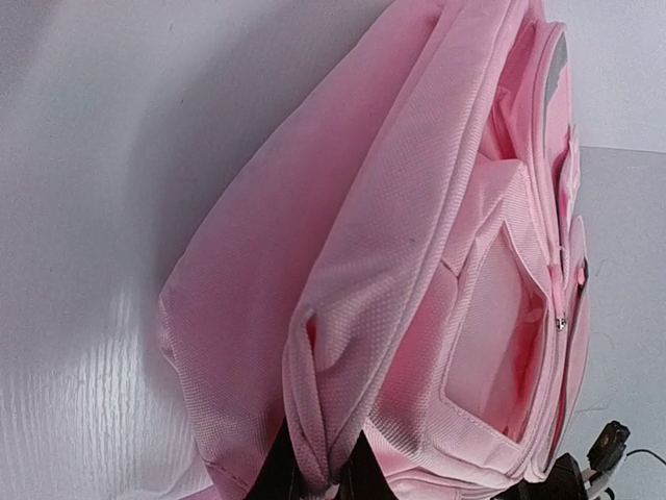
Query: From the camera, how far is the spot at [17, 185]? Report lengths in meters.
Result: 0.084 meters.
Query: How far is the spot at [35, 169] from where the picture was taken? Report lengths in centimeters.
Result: 8.8 centimeters.
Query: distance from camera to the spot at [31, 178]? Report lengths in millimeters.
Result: 87 millimeters.
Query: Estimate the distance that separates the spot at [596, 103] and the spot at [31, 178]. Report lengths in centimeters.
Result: 82.8 centimeters.
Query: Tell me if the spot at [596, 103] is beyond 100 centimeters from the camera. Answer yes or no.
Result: No.
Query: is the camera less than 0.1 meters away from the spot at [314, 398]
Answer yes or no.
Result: Yes.
